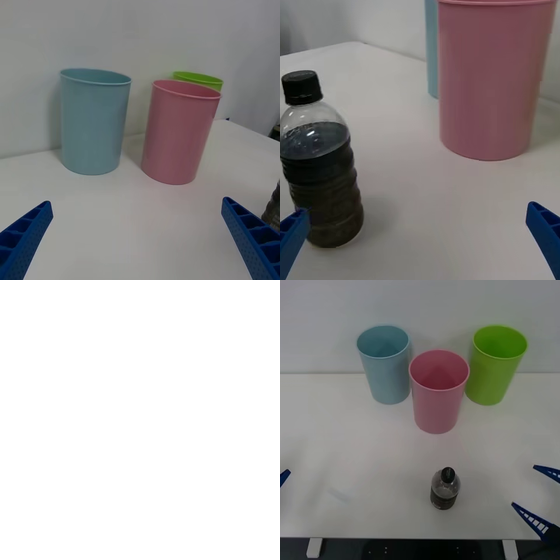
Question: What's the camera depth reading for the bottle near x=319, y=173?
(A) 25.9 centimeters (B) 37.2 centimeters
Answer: (A)

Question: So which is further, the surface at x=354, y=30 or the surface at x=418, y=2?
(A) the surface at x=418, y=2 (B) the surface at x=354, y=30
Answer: (B)

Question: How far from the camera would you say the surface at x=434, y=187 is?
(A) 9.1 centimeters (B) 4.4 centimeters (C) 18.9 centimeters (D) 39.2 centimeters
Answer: (D)

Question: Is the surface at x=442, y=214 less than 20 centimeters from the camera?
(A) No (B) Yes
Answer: (A)

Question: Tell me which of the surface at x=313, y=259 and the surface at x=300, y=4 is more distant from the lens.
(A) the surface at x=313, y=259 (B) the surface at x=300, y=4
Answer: (B)

